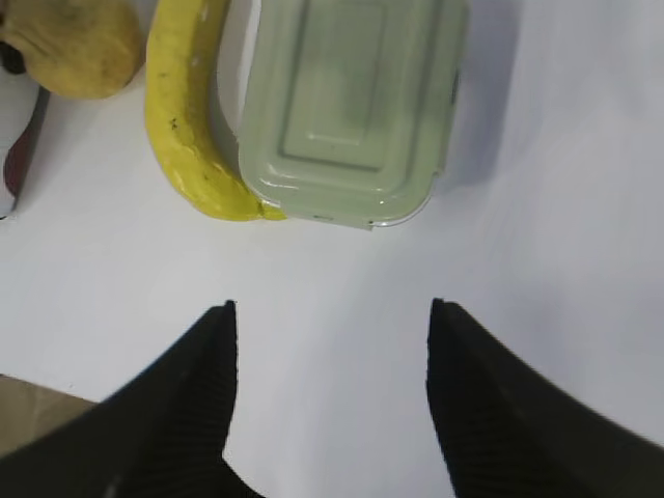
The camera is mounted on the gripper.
Pick the nearer of point 180,458 and point 601,409. Tell me briefly.
Answer:
Point 180,458, by the look of it.
Which one is farther, camera-wise: point 378,216 or point 286,350? Tell me briefly.
Answer:
Point 286,350 is more distant.
Report the depth value at the banana seen at 192,136. A rough figure will do. Tell me briefly.
Answer:
Around 29 cm.
Which is closer to where the photo was taken from, point 467,149 or the lunch box seen at 353,104? Tell me briefly.
Answer:
The lunch box seen at 353,104 is closer.
What is the depth value of point 72,174? A rough figure will do. Tell me briefly.
Answer:
35 cm.
How far is point 462,420 from me, looking through this camera? A rough figure will do. Tell me briefly.
Answer:
Maybe 10 cm.
